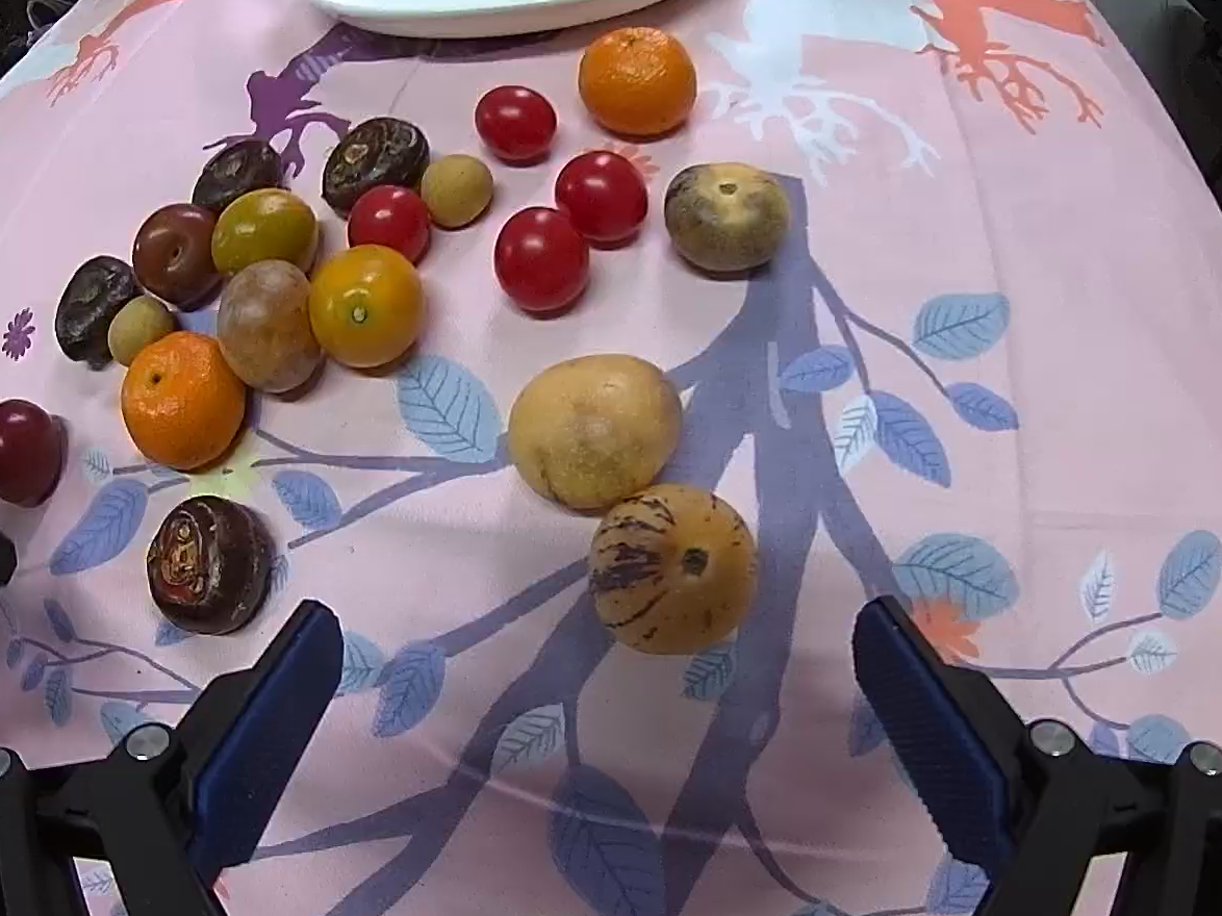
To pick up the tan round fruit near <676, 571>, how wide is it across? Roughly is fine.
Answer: The tan round fruit near <676, 571> is roughly 4cm across.
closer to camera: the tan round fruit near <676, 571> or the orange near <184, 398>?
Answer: Weighing the tan round fruit near <676, 571> against the orange near <184, 398> for camera distance, the nearer is the tan round fruit.
